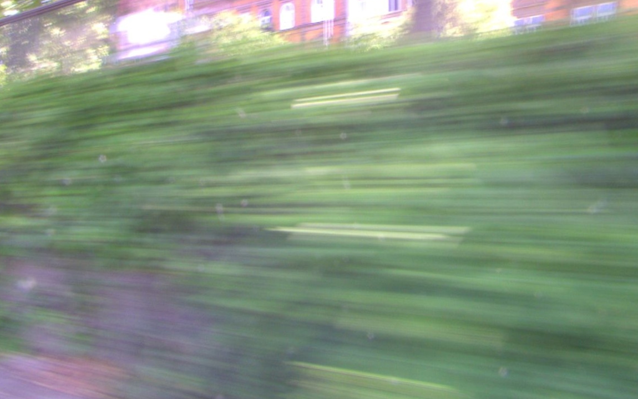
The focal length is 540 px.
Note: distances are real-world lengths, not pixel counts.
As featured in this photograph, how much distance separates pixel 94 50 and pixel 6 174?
1.06 meters

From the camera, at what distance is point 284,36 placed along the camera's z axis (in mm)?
2620

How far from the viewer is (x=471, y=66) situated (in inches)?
85.3

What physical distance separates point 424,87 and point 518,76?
0.44m

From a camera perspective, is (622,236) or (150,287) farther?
(150,287)

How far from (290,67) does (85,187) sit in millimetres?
1681

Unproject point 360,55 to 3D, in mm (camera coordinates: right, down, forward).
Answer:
(222, -748, 2966)

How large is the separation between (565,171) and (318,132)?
3.60 feet

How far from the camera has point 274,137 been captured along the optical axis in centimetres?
272

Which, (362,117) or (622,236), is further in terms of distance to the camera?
(362,117)

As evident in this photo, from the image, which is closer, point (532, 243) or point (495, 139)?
point (532, 243)

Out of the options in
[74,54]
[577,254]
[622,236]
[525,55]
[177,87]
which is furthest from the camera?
[74,54]

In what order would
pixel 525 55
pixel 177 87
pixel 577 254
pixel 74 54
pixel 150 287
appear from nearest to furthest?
pixel 577 254, pixel 525 55, pixel 177 87, pixel 150 287, pixel 74 54

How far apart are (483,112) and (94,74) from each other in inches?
114

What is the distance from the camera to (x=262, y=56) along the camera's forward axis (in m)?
3.23

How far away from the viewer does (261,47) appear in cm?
310

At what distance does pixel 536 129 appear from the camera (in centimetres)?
216

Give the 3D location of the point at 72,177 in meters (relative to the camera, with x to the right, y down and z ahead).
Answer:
(-1.50, -0.13, 3.27)

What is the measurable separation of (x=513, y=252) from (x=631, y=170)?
54 centimetres

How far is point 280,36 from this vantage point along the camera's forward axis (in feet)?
8.62

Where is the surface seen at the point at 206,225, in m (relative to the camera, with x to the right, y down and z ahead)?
(-0.65, 0.14, 3.14)

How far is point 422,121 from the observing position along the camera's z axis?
8.44 ft

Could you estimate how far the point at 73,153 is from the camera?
3582 millimetres
